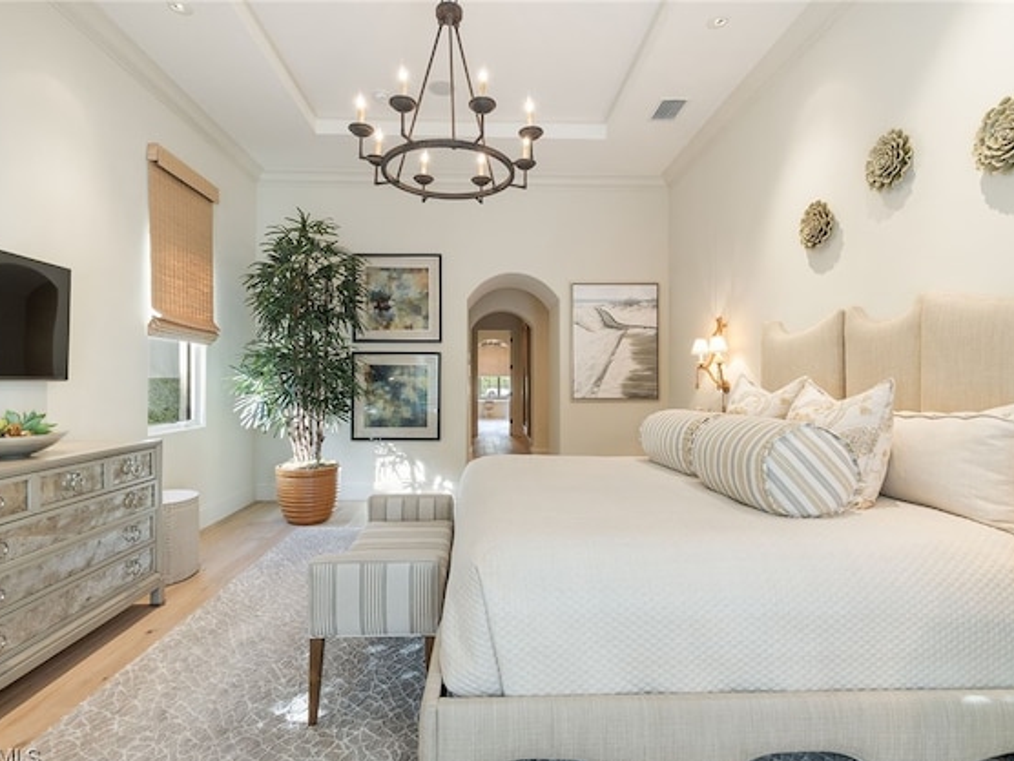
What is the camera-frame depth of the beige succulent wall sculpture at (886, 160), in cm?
221.5
